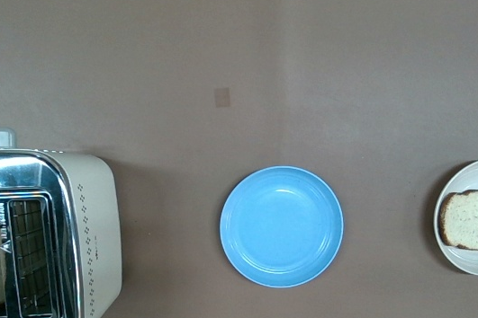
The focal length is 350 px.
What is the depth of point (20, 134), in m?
0.55
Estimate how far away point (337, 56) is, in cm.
55.1
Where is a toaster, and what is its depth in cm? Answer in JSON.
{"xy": [49, 199], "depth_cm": 38.6}
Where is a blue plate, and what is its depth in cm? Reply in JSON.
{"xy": [282, 217], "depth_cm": 57.2}
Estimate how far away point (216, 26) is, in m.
0.54
